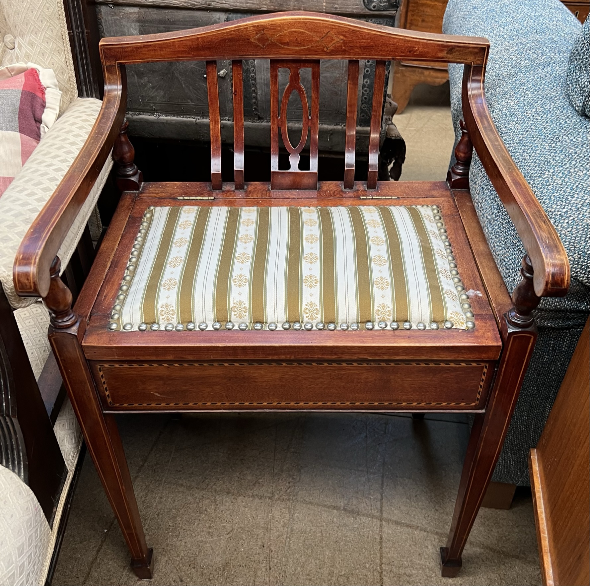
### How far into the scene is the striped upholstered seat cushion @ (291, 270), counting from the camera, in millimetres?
1036 mm

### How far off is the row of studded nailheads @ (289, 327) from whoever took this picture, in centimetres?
99.7 cm

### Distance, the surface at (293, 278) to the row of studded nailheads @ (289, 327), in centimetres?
6.2 cm

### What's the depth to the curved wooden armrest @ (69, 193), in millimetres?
974 mm

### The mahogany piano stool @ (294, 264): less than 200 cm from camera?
yes

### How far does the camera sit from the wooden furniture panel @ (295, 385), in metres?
1.028 m

